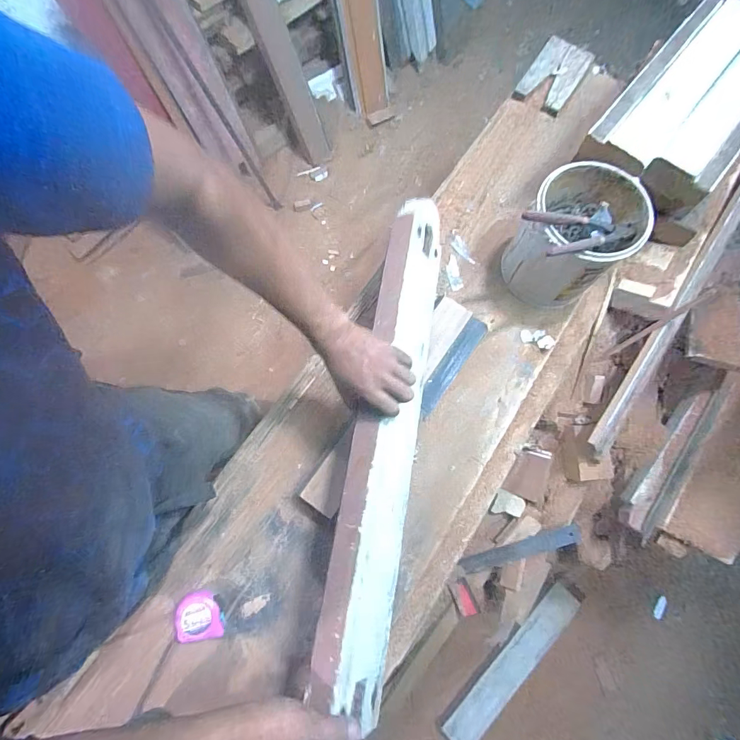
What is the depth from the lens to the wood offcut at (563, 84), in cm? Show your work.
Edge pixels: (586, 50), (544, 111)
Actual size across the view ~ 17.2 cm
Size in pixels = sqrt((586 - 544)**2 + (111 - 50)**2) = 74 px
Focal length ~ 400 px
Distance from the camera = focal length * actual size / size in pixels = 400 * 17.2 / 74 = 93.0 cm
